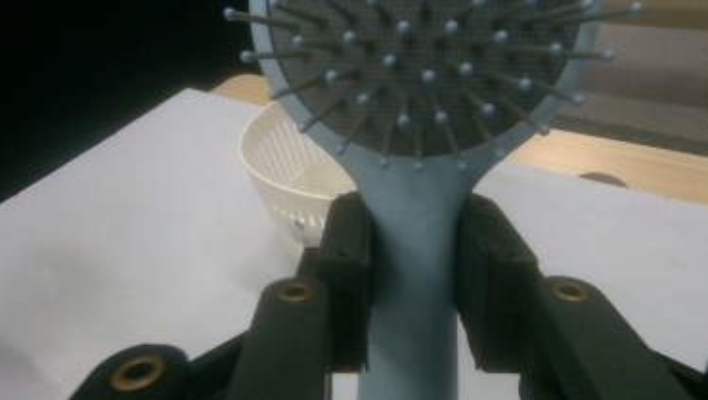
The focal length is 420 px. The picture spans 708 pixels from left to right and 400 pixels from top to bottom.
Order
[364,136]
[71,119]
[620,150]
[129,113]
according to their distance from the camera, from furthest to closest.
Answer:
[129,113], [71,119], [620,150], [364,136]

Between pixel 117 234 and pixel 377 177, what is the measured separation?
39.5 cm

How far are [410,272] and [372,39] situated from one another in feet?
0.159

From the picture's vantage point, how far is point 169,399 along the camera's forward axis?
0.055 meters

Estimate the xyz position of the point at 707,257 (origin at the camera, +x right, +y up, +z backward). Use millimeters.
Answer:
(252, -41, -284)

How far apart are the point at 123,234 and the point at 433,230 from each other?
1.296 ft

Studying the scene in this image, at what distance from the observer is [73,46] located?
2.496 ft

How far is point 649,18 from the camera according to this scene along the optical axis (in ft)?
4.463

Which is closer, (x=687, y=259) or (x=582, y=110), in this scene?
(x=687, y=259)

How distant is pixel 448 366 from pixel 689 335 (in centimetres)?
24.3

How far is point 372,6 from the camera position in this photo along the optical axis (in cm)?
7.6

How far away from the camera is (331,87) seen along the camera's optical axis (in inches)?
3.25

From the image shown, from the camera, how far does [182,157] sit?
0.489 metres

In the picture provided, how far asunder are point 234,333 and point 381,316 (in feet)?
0.787

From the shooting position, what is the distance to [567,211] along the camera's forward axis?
33.6cm

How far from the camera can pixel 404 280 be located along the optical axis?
0.090 metres

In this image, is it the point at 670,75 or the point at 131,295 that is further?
the point at 670,75

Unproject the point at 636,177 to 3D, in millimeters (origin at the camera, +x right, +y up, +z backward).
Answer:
(270, 22, -383)

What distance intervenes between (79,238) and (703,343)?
0.506 meters

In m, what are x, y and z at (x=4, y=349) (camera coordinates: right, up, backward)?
(-0.264, -0.113, -0.327)

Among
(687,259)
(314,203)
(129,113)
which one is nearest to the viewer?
(314,203)

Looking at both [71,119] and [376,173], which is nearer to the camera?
[376,173]

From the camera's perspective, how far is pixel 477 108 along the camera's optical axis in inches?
3.07
